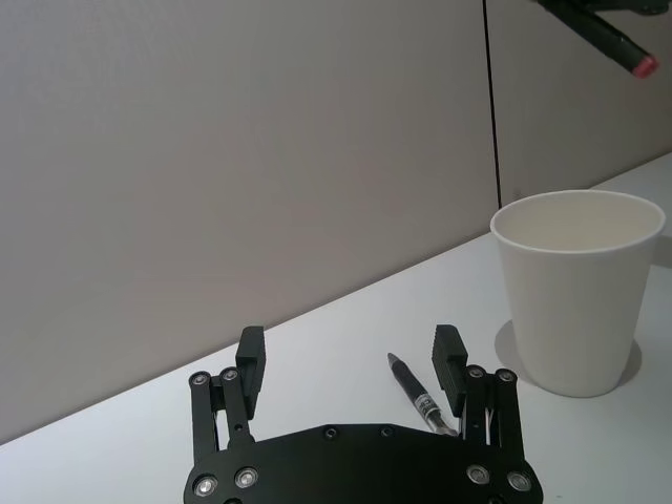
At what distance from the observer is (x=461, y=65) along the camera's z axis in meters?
0.415

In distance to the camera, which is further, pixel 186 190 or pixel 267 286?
pixel 267 286

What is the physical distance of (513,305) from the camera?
252mm

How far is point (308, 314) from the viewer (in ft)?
1.396

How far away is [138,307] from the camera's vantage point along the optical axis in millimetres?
366

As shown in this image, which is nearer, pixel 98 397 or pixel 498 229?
pixel 498 229

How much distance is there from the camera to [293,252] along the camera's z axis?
1.342ft

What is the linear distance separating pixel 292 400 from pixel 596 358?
21.2 centimetres

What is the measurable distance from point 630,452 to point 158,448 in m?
0.309

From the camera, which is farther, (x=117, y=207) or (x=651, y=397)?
(x=117, y=207)

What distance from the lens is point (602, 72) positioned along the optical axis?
19.17 inches

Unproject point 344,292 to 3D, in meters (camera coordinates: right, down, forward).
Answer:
(0.011, 0.041, 0.448)

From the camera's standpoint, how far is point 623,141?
1.767 ft

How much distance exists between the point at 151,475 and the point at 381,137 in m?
0.343

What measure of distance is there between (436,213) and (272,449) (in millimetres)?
387

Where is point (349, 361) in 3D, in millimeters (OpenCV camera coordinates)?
(12, 90, 347)

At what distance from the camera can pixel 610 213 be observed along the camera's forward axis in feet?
0.811

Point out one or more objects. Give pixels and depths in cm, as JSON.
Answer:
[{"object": "white paper cup", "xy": [575, 290], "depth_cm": 22.1}, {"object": "black pen", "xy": [418, 397], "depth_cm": 28.1}]
